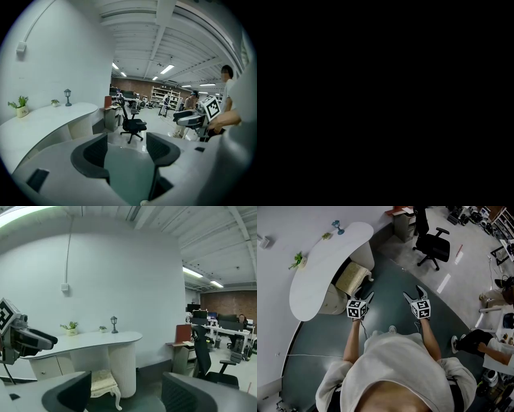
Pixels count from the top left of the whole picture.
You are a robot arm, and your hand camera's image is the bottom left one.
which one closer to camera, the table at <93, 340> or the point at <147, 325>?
That's the table at <93, 340>.
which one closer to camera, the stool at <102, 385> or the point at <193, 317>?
That's the stool at <102, 385>.
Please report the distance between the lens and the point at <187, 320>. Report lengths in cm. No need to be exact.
That's 348 centimetres.
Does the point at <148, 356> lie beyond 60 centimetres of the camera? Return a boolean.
True
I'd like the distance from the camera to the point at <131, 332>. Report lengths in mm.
About 1013 millimetres from the camera.
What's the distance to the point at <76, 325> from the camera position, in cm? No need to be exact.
I'd say 101 centimetres.
